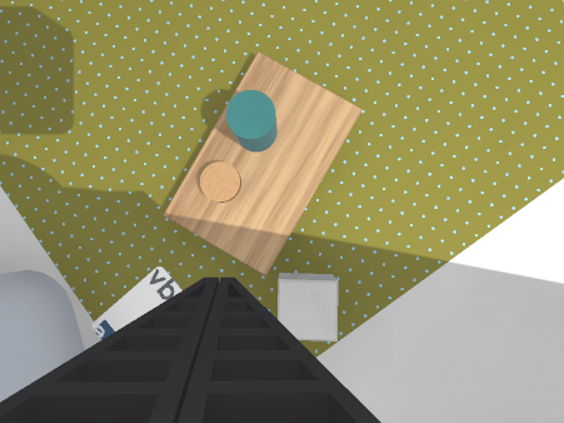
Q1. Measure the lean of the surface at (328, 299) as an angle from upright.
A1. 90°

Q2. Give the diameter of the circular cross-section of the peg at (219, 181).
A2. 0.02 m

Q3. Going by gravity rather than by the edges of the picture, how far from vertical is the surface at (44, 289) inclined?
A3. 0°

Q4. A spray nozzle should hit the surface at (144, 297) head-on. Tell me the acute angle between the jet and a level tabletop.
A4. 90°

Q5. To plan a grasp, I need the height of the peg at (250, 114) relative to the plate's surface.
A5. 0.03 m

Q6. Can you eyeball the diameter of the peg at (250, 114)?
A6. 0.02 m

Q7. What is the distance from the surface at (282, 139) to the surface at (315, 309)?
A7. 0.09 m

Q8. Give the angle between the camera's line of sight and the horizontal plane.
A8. 88°

